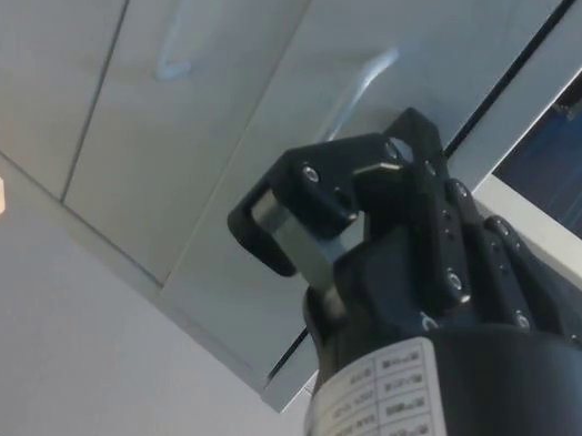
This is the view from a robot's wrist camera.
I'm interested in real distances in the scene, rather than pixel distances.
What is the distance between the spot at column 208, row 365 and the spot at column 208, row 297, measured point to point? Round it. 35 inches.
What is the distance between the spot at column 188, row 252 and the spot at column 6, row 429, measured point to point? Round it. 40 inches.
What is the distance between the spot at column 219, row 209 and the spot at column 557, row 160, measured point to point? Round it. 89 inches.
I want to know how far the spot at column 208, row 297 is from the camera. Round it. 14 inches.
